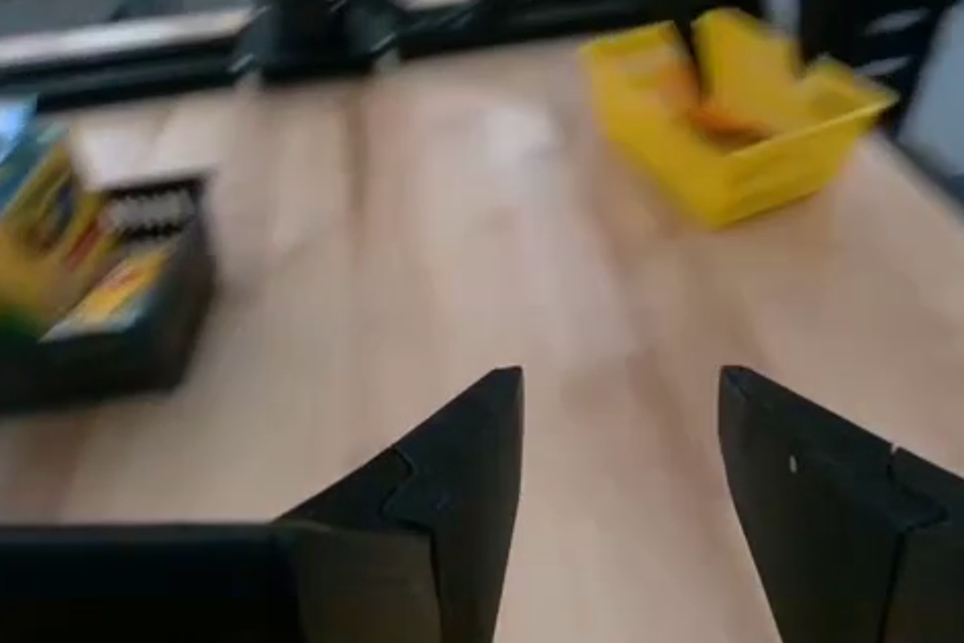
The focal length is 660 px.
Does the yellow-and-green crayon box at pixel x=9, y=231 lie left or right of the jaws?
That's left.
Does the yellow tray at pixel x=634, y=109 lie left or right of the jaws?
That's right.
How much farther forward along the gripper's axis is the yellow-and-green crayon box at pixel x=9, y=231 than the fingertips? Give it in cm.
About 14 cm.
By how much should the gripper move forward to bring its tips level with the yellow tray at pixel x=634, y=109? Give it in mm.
Something like 294 mm.
